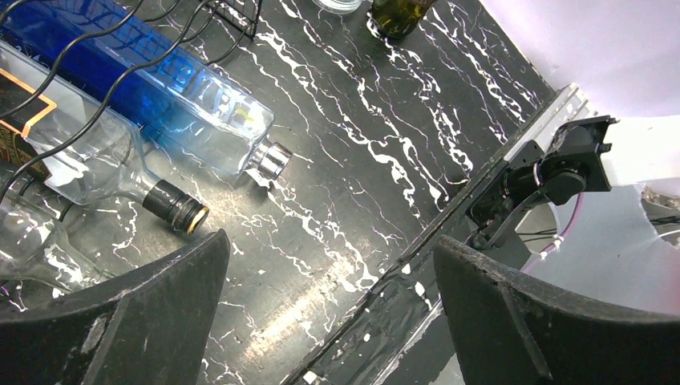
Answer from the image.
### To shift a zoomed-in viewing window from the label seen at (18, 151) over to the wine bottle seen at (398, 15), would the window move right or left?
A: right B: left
A: right

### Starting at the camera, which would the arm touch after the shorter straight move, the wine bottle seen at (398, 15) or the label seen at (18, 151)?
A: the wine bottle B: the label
B: the label

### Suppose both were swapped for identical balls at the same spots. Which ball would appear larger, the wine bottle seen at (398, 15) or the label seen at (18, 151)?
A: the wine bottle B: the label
B: the label

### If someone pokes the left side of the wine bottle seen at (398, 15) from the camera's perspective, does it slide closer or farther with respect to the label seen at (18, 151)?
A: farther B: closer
A: farther

